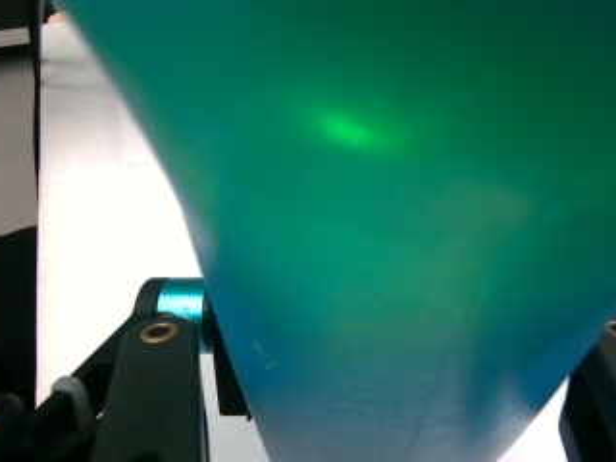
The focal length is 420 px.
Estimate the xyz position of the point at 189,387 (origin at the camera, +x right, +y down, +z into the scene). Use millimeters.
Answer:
(-17, 23, 62)

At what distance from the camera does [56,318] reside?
0.218 metres

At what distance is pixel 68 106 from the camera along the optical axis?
0.349m

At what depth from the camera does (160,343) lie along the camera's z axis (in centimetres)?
7.2

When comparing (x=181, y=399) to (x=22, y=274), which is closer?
(x=181, y=399)

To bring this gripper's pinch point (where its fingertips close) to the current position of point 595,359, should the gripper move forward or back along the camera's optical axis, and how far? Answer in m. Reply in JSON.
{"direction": "back", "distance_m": 0.045}

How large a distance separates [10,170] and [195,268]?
56.32 inches

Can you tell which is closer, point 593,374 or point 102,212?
point 593,374

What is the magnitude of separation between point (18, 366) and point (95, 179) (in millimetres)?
149

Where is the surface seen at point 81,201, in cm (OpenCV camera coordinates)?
(-14.7, -1.9, 27.5)

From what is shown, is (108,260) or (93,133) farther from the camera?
(93,133)

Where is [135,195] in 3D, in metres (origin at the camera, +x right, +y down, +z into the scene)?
(-0.113, -0.023, 0.278)

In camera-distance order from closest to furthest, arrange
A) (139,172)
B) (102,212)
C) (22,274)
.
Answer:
(102,212) → (139,172) → (22,274)

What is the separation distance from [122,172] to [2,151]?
1.442m

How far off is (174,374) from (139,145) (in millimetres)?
284

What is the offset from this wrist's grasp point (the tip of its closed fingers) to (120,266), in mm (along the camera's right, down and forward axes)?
(-118, 14, 128)

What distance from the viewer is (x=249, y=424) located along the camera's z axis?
182 mm

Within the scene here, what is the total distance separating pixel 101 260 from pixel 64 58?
27.1cm

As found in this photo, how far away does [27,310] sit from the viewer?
0.338m

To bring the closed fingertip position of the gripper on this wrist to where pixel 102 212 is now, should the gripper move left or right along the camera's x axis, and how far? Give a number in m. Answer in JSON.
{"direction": "left", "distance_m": 0.142}

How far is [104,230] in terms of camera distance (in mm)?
259

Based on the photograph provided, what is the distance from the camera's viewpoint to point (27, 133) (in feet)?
4.826

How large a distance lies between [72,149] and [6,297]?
13.7cm

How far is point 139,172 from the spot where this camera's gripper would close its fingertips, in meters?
0.227

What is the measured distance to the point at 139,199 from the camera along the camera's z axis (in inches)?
10.88

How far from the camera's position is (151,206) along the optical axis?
0.271 metres

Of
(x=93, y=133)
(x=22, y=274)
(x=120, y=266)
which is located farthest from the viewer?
(x=22, y=274)
